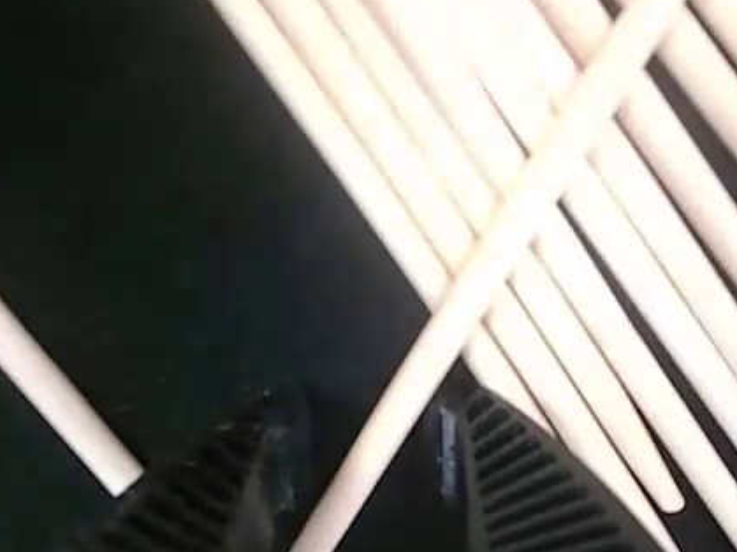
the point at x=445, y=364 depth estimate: 4.7 inches.
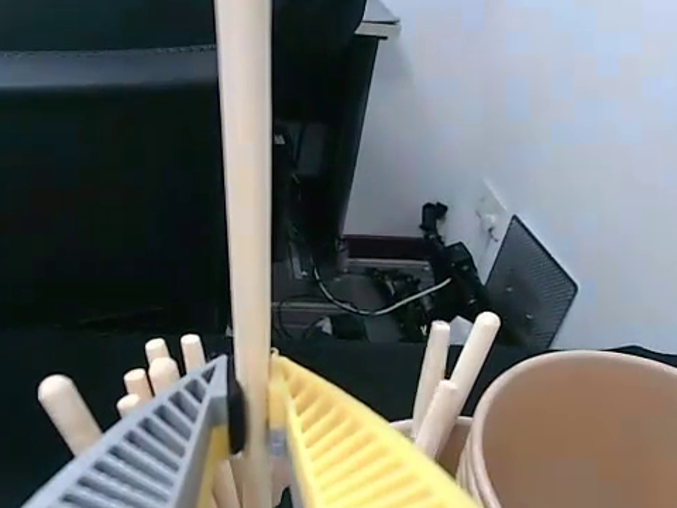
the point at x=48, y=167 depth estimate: 14.9 inches.
